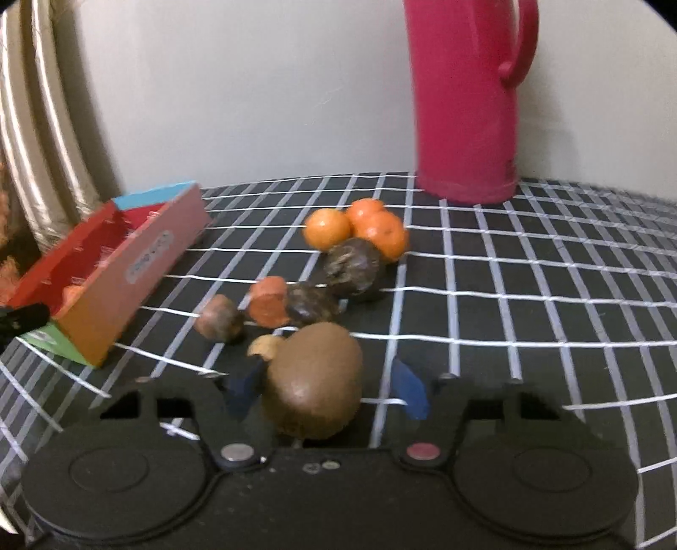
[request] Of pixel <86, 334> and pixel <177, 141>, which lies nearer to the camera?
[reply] It looks like pixel <86, 334> is nearer.
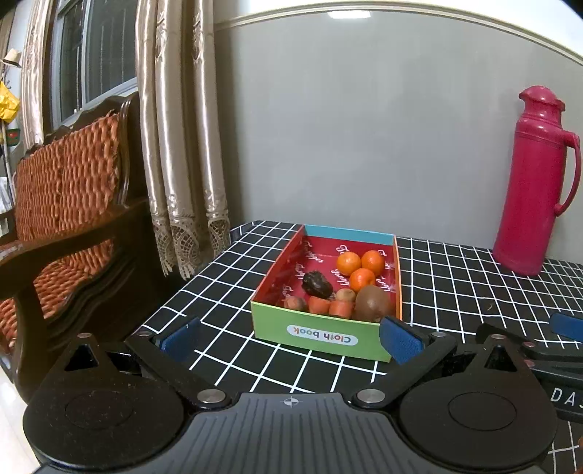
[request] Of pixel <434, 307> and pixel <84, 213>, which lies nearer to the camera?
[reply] It looks like pixel <434, 307> is nearer.
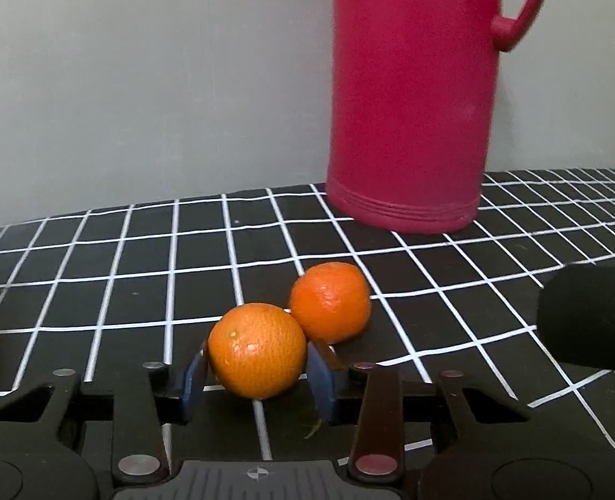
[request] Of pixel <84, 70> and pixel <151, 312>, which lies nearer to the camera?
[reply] It looks like pixel <151, 312> is nearer.
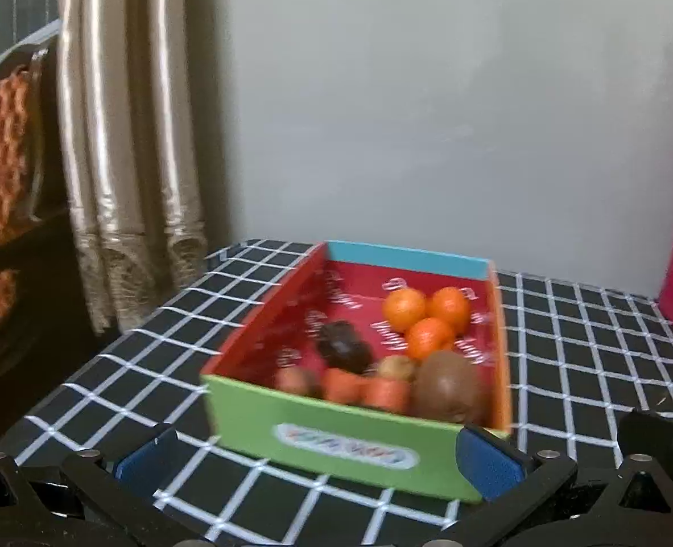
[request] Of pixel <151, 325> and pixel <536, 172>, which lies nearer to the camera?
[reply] It looks like pixel <151, 325> is nearer.
